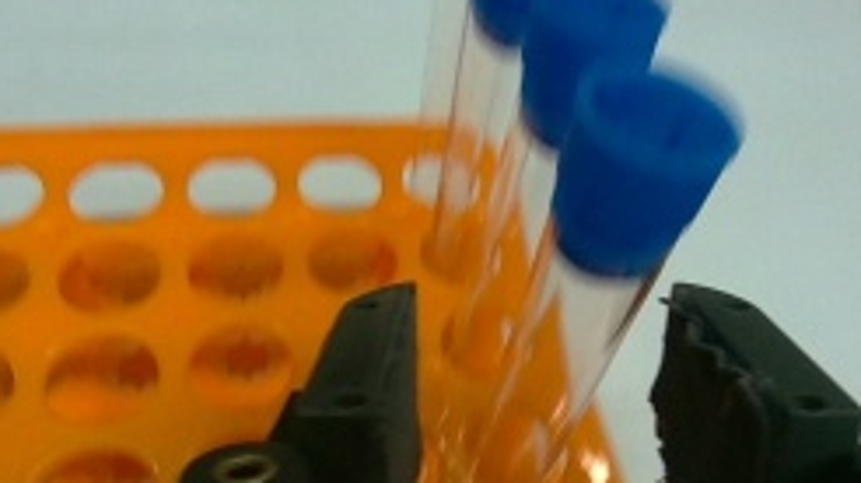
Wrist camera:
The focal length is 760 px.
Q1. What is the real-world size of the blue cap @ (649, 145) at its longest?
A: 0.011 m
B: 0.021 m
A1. B

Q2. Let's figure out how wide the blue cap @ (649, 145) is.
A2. 0.015 m

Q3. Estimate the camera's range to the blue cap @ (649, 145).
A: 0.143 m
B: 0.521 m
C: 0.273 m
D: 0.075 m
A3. D

